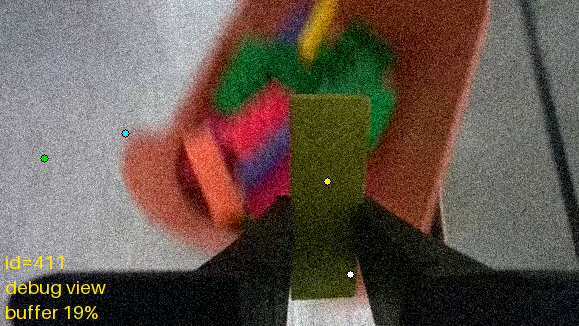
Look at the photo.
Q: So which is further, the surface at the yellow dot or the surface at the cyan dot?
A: the surface at the cyan dot
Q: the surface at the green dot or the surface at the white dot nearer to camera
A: the surface at the white dot
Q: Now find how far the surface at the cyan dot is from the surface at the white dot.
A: 26.3 centimetres
